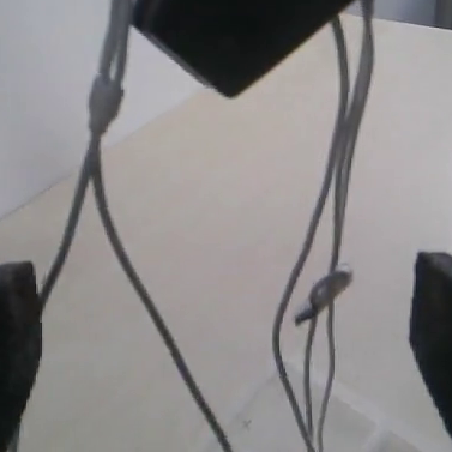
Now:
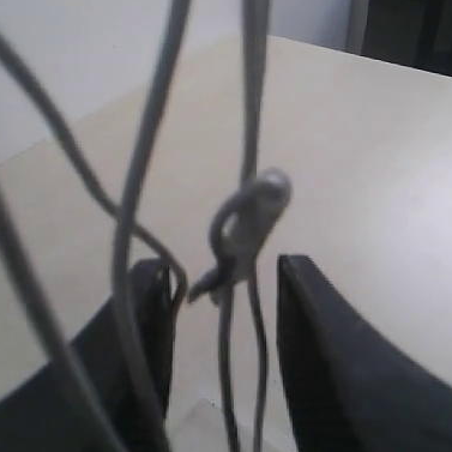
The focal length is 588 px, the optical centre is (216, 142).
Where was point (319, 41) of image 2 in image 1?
[408, 16]
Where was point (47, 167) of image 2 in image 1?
[137, 159]
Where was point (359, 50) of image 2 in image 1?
[450, 24]
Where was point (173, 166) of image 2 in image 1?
[252, 153]
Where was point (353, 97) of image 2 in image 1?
[433, 74]
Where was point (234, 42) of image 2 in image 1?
hidden
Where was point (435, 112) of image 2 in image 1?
out of view
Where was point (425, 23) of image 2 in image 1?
out of view
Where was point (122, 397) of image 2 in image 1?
on the gripper
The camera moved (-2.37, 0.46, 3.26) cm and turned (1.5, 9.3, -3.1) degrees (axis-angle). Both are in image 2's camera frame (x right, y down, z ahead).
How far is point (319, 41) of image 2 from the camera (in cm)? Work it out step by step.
In image 1: (408, 16)
Lens distortion: small
Corrected for the turn = (408, 16) rotated by (-1.5, -9.3, 3.1) degrees = (312, 44)
Parallax in x = 312 - 319 = -7 px, too small to triangulate
Depth ≈ 139.7 cm
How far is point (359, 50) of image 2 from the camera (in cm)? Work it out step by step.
In image 1: (450, 24)
Lens distortion: small
Corrected for the turn = (450, 24) rotated by (-1.5, -9.3, 3.1) degrees = (350, 55)
Parallax in x = 350 - 359 = -9 px, too small to triangulate
Depth ≈ 158.5 cm
